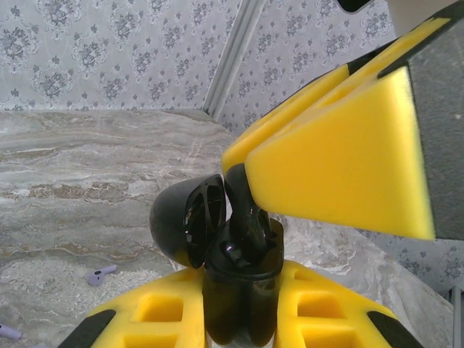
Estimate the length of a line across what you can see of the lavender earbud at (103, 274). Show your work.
True span: about 3.0 cm
Endpoints: (88, 282), (116, 268)
Apparent span = sqrt((116 - 88)^2 + (282 - 268)^2) = 31 px
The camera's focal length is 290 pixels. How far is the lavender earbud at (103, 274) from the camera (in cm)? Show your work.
Depth = focal length * true span / apparent span = 290 * 3.0 / 31 = 28.1 cm
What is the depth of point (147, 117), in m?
0.631
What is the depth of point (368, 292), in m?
0.447
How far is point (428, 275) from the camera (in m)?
0.593
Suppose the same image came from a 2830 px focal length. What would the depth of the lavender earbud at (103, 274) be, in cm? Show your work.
Depth = focal length * true span / apparent span = 2830 * 3.0 / 31 = 273.9 cm
